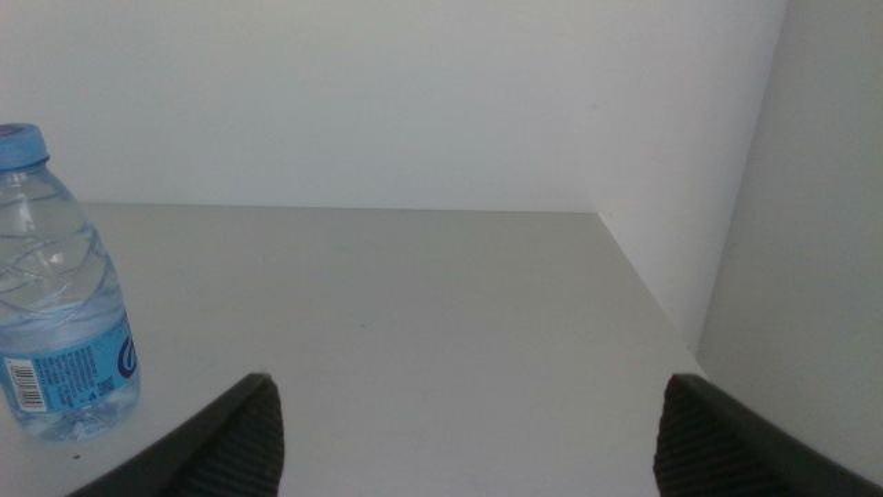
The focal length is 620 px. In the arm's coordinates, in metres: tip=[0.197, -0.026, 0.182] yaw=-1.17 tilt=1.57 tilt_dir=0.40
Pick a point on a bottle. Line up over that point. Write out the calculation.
Bottle: pixel (69, 361)
Going straight down, the gripper lands: below the picture
Offset right in the picture ≈ -0.190 m
Offset up in the picture ≈ 0.171 m
Picture right, in the arm's axes = (cos(yaw), sin(yaw)) = (cos(-1.17), sin(-1.17)) = (0.390, -0.921)
Picture up, in the arm's axes = (-sin(yaw), cos(yaw)) = (0.921, 0.390)
Move = offset right × picture right + offset up × picture up = -0.190 × (0.390, -0.921) + 0.171 × (0.921, 0.390) = (0.083, 0.242) m
Goal = tip + move = (0.197, -0.026) + (0.083, 0.242) = (0.280, 0.216) m
Length of the move = √(0.083² + 0.242²) = 0.256 m
Lined up to begin with (within 0.02 m)? 0.256 ≥ 0.02, so no
